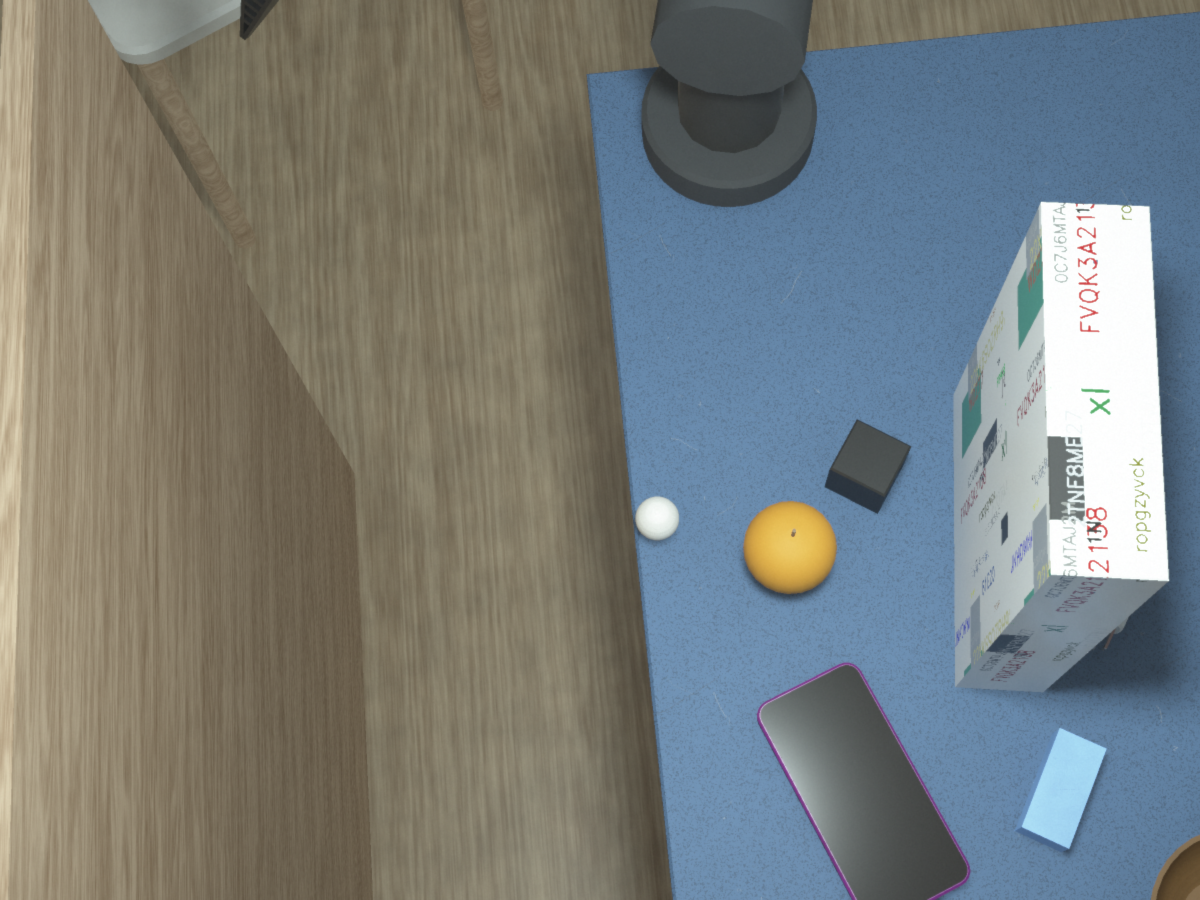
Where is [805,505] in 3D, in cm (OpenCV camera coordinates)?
(13.2, 3.6, 103.7)

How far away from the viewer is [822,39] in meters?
2.195

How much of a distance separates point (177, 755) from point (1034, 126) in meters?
0.757

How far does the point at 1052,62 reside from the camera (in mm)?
1189

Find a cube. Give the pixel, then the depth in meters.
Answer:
[867,466], 1.048 meters

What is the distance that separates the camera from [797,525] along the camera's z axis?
40.18 inches

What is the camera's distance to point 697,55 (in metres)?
1.000

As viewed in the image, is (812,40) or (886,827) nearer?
(886,827)

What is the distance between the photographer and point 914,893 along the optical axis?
0.987 metres

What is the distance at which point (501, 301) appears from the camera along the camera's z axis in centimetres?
208.2

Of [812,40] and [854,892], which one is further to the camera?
[812,40]

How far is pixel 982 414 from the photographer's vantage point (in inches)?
38.85

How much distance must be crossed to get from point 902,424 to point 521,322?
103.0 cm

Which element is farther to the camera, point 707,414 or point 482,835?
point 482,835

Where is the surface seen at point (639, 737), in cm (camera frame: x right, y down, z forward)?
(4.6, 33.6, 188.6)

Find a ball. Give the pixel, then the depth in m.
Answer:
[657,518], 1.053 m

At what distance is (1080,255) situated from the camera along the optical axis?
833 millimetres

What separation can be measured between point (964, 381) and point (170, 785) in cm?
59.7

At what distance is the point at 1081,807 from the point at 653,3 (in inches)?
59.42
